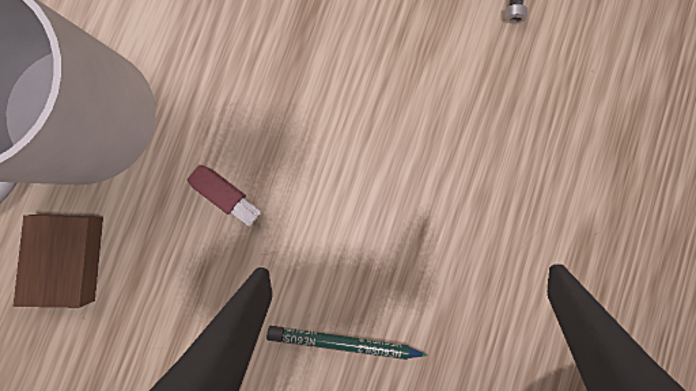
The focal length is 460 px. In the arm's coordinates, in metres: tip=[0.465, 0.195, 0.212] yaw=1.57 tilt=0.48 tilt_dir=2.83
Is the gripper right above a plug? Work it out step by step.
Plug: pixel (223, 194)
Going straight down, the gripper lands at: (372, 241)
Gap right in the picture ≈ -0.095 m
Gap up in the picture ≈ 0.034 m
Picture right, in the arm's axes = (cos(yaw), sin(yaw)) = (cos(1.57), sin(1.57)) = (0.001, 1.000)
Picture up, in the arm's axes = (-sin(yaw), cos(yaw)) = (-1.000, 0.001)
Move = gap right * picture right + gap up * picture up = -0.095 * (0.001, 1.000) + 0.034 * (-1.000, 0.001) = (-0.034, -0.095) m
Target = tip + move = (0.465, 0.195) + (-0.034, -0.095) = (0.431, 0.100) m
Length of the move = sqrt((-0.034)^2 + (-0.095)^2) = 0.101 m
Lined up (within 0.02 m)? 0.101 >= 0.02, so no
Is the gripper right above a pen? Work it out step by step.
Pen: pixel (341, 342)
Going straight down, the gripper lands at: (372, 241)
Gap right in the picture ≈ -0.021 m
Gap up in the picture ≈ -0.063 m
Picture right, in the arm's axes = (cos(yaw), sin(yaw)) = (cos(1.57), sin(1.57)) = (0.001, 1.000)
Picture up, in the arm's axes = (-sin(yaw), cos(yaw)) = (-1.000, 0.001)
Move = gap right * picture right + gap up * picture up = -0.021 * (0.001, 1.000) + (-0.063) * (-1.000, 0.001) = (0.063, -0.021) m
Target = tip + move = (0.465, 0.195) + (0.063, -0.021) = (0.528, 0.174) m
Length of the move = sqrt(0.063^2 + (-0.021)^2) = 0.066 m
Lined up (within 0.02 m)? 0.066 >= 0.02, so no
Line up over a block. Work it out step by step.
Block: pixel (57, 261)
Going straight down, the gripper lands at: (372, 241)
Gap right in the picture ≈ -0.189 m
Gap up in the picture ≈ -0.004 m
Picture right, in the arm's axes = (cos(yaw), sin(yaw)) = (cos(1.57), sin(1.57)) = (0.001, 1.000)
Picture up, in the arm's axes = (-sin(yaw), cos(yaw)) = (-1.000, 0.001)
Move = gap right * picture right + gap up * picture up = -0.189 * (0.001, 1.000) + (-0.004) * (-1.000, 0.001) = (0.004, -0.189) m
Target = tip + move = (0.465, 0.195) + (0.004, -0.189) = (0.469, 0.006) m
Length of the move = sqrt(0.004^2 + (-0.189)^2) = 0.189 m
Lined up to begin with (within 0.02 m)? 0.189 >= 0.02, so no
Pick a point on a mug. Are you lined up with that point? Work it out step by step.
Mug: pixel (15, 88)
Going straight down, the gripper lands at: (372, 241)
Gap right in the picture ≈ -0.225 m
Gap up in the picture ≈ 0.103 m
Picture right, in the arm's axes = (cos(yaw), sin(yaw)) = (cos(1.57), sin(1.57)) = (0.001, 1.000)
Picture up, in the arm's axes = (-sin(yaw), cos(yaw)) = (-1.000, 0.001)
Move = gap right * picture right + gap up * picture up = -0.225 * (0.001, 1.000) + 0.103 * (-1.000, 0.001) = (-0.103, -0.225) m
Target = tip + move = (0.465, 0.195) + (-0.103, -0.225) = (0.362, -0.030) m
Length of the move = sqrt((-0.103)^2 + (-0.225)^2) = 0.247 m
Lined up (within 0.02 m)? 0.247 >= 0.02, so no
